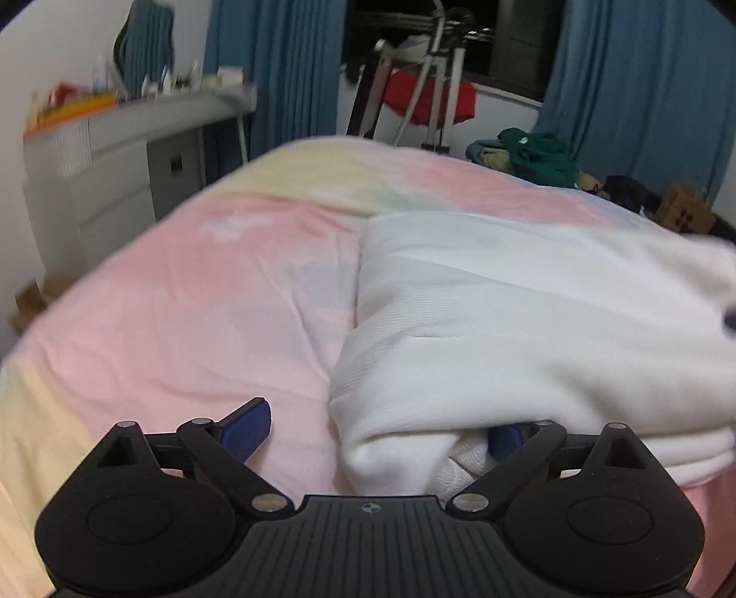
[request] pixel 143,171 vs pixel 482,106, which is further away
[reply] pixel 482,106
[request] is pixel 169,153 closer than 0.62 m to the camera
Answer yes or no.
[reply] No.
[request] quick check: pixel 129,154 or pixel 178,160 closer to cam?
[reply] pixel 129,154
